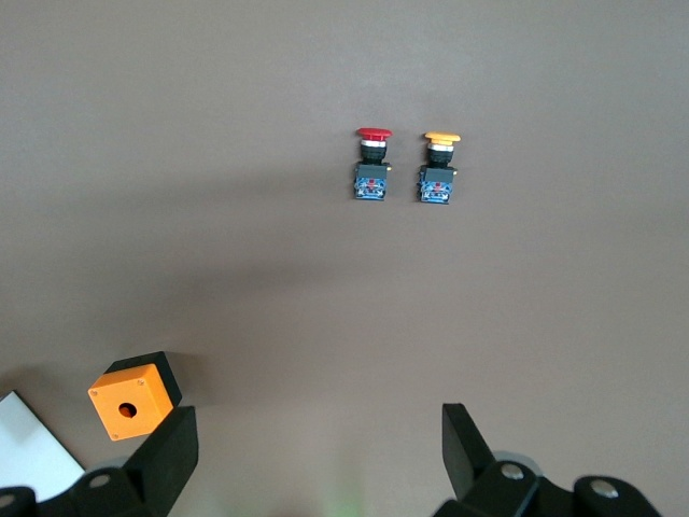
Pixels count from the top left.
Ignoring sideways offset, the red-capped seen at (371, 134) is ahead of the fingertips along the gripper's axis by 302 mm.
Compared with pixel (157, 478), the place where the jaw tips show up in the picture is higher.
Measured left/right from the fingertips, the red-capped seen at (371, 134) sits 40 mm right.
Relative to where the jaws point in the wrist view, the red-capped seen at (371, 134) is 161 mm up.
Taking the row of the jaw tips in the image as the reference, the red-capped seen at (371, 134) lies above it.
